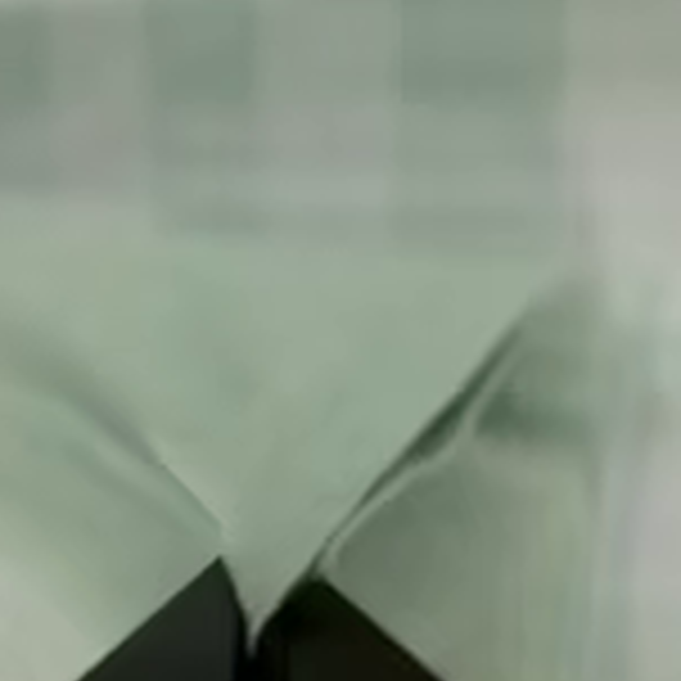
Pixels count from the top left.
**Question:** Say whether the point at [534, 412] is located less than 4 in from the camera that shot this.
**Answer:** no

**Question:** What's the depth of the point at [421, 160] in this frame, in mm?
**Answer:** The point at [421, 160] is at a depth of 245 mm.

